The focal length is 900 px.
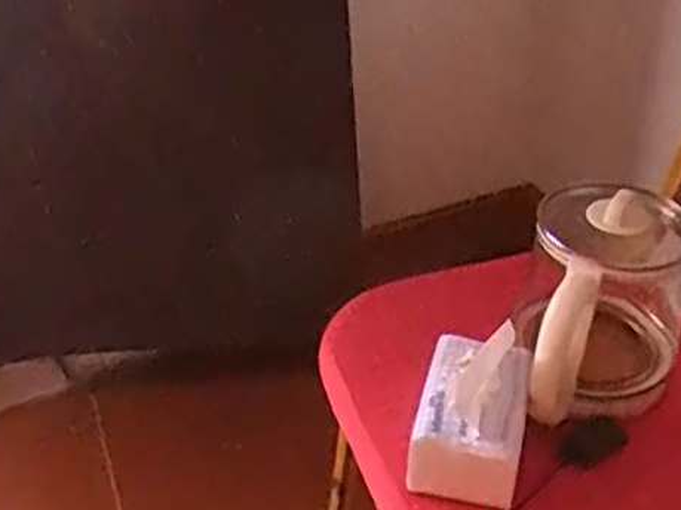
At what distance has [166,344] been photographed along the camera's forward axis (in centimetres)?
154.3

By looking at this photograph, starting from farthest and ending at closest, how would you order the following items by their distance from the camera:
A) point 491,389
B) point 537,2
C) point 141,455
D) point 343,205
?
point 141,455 → point 343,205 → point 537,2 → point 491,389

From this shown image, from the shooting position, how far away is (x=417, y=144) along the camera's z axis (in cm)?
148.9

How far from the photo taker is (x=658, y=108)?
142.0 cm

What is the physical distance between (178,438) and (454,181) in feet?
2.276

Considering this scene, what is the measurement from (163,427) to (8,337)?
1.169 ft

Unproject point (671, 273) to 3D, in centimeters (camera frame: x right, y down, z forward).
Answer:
(29.0, 1.6, 79.6)

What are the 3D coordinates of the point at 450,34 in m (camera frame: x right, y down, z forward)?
(0.164, -0.330, 1.352)

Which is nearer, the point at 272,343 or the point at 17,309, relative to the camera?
the point at 17,309

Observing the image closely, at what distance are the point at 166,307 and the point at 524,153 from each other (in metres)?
0.658

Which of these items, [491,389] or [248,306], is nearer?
[491,389]

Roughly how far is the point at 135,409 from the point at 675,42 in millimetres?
1079

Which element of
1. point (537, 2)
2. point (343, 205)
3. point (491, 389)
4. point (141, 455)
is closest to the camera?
point (491, 389)

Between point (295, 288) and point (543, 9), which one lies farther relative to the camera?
point (295, 288)

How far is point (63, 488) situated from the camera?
1619mm

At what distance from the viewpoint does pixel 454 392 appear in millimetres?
751

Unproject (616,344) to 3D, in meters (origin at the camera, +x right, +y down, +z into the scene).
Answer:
(0.259, 0.084, 0.853)

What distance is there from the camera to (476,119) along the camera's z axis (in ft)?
4.860

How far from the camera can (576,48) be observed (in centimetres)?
139.5

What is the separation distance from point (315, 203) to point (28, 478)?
2.310 feet

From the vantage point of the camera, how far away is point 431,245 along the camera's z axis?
1.588 m

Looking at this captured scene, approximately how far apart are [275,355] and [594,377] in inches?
32.98

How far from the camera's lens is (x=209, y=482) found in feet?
5.627
